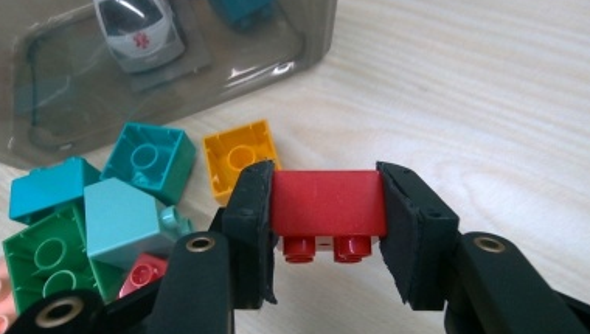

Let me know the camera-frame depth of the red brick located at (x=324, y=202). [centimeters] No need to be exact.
~9 centimeters
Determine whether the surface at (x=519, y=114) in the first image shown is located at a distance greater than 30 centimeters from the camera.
no
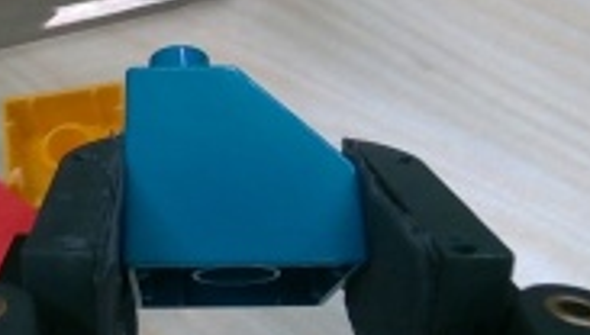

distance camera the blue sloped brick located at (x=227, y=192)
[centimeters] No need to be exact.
~9 centimeters
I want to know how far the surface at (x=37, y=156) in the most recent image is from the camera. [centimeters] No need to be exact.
~17 centimeters
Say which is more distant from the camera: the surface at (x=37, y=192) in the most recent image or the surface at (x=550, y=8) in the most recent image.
the surface at (x=550, y=8) in the most recent image
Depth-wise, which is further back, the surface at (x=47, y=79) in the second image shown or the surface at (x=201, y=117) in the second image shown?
the surface at (x=47, y=79) in the second image shown
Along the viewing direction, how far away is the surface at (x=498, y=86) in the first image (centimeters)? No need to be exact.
~18 centimeters
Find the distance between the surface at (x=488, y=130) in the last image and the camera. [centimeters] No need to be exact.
~21 centimeters
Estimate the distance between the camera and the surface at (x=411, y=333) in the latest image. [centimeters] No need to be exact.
~8 centimeters
